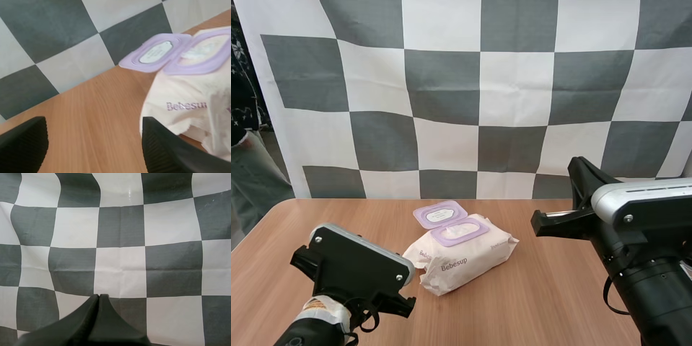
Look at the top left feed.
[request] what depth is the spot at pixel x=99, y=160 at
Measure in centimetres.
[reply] 26 cm.
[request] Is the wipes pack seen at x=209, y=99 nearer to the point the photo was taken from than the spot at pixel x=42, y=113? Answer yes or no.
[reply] Yes.
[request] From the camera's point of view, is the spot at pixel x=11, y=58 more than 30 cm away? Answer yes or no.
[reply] Yes.
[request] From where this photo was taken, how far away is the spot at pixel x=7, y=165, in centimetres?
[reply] 8 cm.
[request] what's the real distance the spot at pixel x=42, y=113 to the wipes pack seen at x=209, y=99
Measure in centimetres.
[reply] 35 cm.
